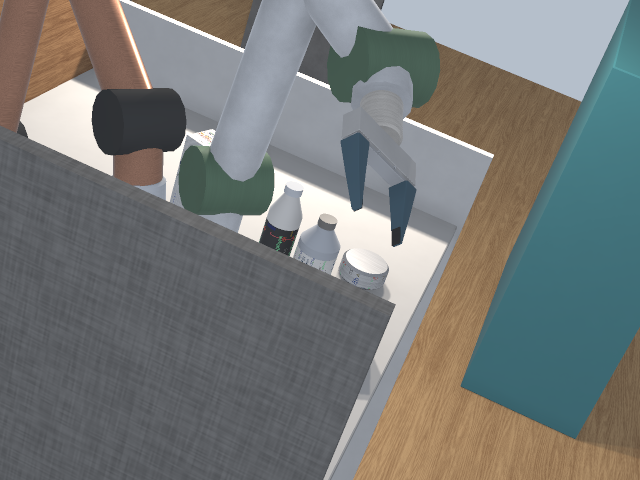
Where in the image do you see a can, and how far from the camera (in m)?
[363, 269], 1.745 m

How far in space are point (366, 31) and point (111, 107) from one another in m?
0.347

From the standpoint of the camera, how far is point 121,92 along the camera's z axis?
1.146m

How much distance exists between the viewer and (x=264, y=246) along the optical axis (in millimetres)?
833

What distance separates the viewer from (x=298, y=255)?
5.386 ft

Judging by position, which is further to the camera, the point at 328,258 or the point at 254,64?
the point at 328,258

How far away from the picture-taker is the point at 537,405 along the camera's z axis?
118.93 inches

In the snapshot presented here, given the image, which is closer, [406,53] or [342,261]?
[406,53]

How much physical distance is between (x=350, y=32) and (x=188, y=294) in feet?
1.844

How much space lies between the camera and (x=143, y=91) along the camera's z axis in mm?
1165

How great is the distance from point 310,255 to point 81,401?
2.364ft

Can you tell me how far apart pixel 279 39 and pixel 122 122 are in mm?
301

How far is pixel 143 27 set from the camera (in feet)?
6.919

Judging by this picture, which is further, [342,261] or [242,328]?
[342,261]

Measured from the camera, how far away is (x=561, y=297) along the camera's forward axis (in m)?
2.852

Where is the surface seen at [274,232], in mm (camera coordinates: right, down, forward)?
(-74, -12, 1649)

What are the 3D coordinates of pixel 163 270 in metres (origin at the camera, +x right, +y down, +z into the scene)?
(-0.132, 0.026, 0.854)

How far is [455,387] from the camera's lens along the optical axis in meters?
3.072
